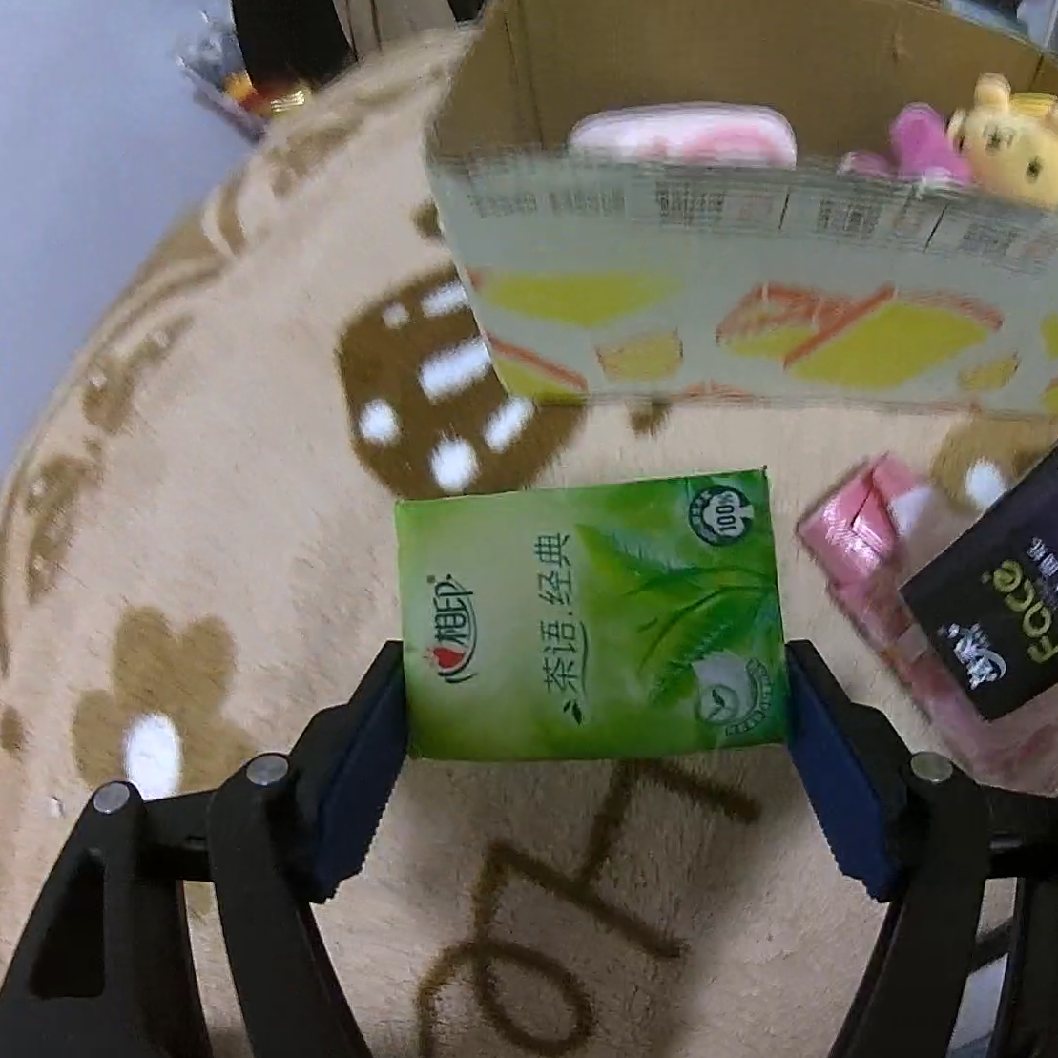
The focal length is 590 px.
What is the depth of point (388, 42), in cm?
79.3
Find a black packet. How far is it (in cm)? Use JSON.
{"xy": [1006, 607], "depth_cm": 11.0}
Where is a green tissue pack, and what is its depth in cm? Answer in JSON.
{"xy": [604, 620], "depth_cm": 10.0}
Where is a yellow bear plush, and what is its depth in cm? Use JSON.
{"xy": [1027, 146], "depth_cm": 14.9}
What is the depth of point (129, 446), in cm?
21.7
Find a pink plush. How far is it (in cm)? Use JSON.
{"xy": [922, 146], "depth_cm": 18.5}
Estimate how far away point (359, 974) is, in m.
0.133
